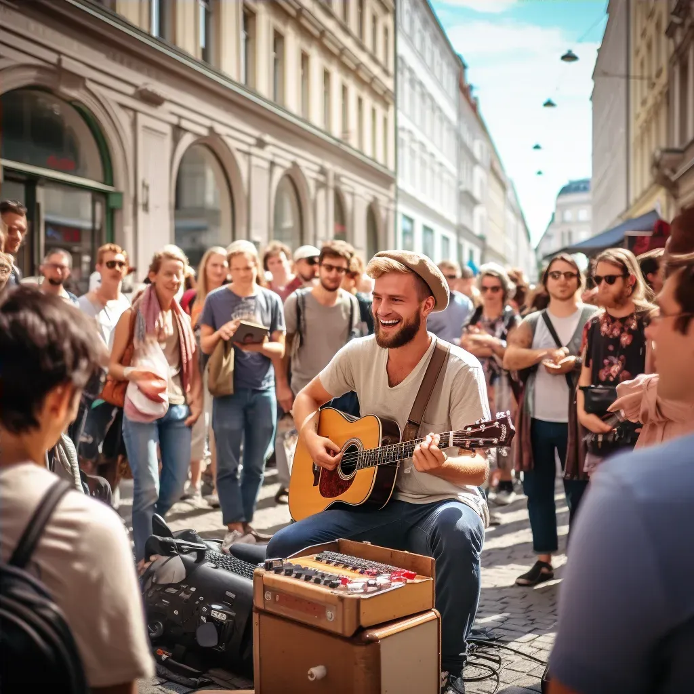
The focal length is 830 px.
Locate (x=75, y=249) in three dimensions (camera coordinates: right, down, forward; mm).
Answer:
(-3963, -1420, 12062)

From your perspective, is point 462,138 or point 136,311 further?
point 462,138

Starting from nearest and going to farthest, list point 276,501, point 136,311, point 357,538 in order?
point 357,538 < point 136,311 < point 276,501

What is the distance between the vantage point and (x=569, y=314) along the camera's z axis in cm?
543

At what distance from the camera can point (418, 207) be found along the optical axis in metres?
35.7

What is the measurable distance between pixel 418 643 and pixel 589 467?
81.2 inches

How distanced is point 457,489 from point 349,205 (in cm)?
2139

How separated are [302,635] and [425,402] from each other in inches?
47.7

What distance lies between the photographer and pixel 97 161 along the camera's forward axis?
40.7ft

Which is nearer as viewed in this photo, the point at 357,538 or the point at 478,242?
the point at 357,538

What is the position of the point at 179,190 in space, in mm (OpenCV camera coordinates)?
(-3039, -2830, 14969)

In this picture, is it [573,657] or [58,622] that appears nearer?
[573,657]

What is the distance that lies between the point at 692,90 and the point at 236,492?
18.2 m

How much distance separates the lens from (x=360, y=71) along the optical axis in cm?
2522

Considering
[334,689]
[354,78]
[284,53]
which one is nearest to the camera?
[334,689]

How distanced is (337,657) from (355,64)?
77.8 ft

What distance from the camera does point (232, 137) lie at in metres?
16.4

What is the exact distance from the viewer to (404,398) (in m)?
3.74

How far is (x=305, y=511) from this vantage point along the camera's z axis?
3996 mm

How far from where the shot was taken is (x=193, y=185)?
1559 centimetres

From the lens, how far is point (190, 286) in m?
9.02

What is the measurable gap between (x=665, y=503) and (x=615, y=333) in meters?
3.81

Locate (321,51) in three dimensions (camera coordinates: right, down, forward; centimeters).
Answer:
(-66, -768, 2144)
